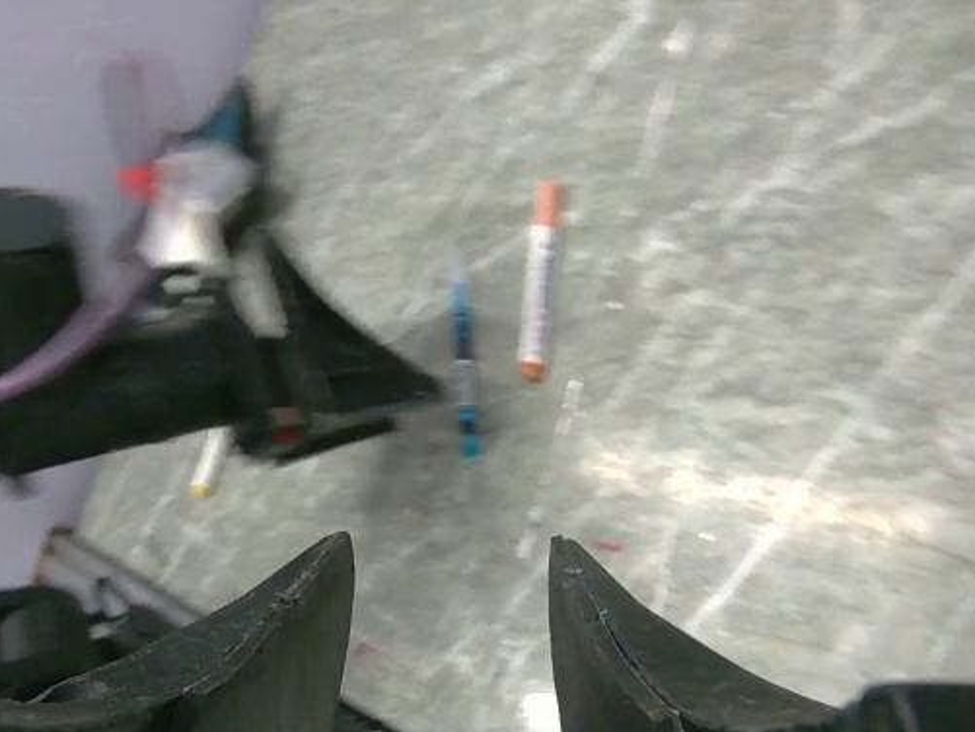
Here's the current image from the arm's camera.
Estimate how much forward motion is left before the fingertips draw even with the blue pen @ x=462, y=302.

Still 0.302 metres.

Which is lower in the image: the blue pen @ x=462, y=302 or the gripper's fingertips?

The gripper's fingertips are lower in the image.

